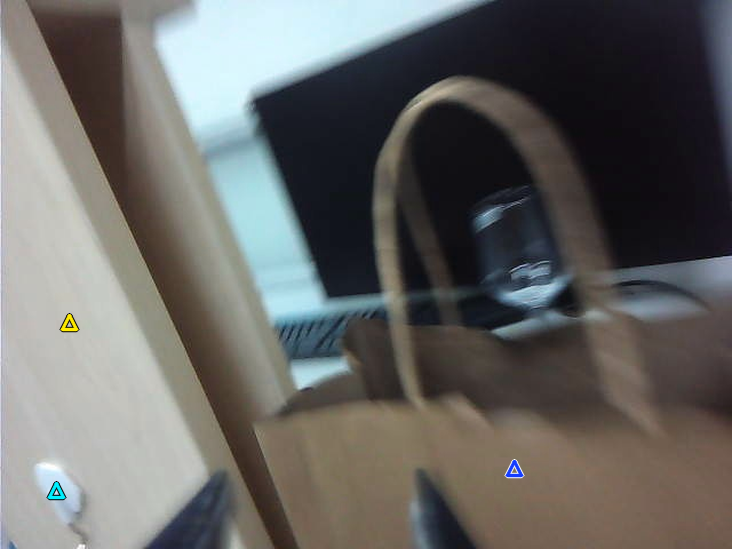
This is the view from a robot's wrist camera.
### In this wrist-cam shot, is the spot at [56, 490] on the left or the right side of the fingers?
left

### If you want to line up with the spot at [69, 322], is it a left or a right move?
left

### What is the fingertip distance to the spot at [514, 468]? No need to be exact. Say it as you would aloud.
one hundred fourteen millimetres

